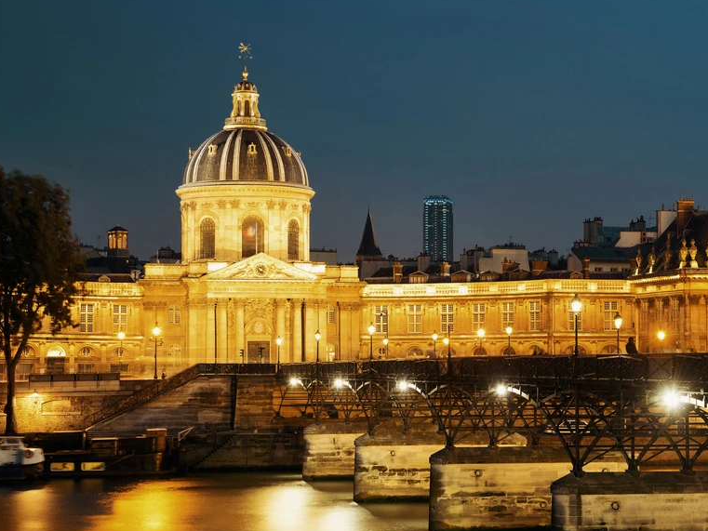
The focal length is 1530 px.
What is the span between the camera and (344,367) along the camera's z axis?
261ft

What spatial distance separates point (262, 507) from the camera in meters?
64.1

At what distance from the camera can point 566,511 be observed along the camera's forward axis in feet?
131

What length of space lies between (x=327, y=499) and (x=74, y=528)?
40.9ft

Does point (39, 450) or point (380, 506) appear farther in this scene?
point (39, 450)

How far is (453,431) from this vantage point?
193 feet

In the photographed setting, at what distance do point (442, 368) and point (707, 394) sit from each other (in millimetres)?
23582

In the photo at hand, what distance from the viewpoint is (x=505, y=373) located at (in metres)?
49.7

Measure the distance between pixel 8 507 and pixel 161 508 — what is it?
6.42 meters

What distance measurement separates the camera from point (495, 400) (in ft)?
187

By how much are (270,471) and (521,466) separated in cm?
3019

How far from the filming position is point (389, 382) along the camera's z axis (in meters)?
66.4

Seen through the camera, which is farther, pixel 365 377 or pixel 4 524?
pixel 365 377

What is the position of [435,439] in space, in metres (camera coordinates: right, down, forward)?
(3.33, 7.07, 62.09)

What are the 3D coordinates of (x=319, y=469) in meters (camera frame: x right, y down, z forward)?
(-1.68, 9.92, 74.50)

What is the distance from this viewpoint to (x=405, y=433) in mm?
62964

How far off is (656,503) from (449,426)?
16718 mm

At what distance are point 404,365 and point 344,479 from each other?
10598 mm

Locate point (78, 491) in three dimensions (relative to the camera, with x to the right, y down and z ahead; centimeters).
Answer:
(-1257, 1032, 7003)

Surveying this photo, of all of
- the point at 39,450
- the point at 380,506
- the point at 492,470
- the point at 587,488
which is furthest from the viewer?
the point at 39,450

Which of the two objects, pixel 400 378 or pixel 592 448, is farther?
pixel 400 378

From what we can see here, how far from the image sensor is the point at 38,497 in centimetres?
6755

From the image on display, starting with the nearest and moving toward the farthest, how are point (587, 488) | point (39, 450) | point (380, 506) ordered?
point (587, 488)
point (380, 506)
point (39, 450)
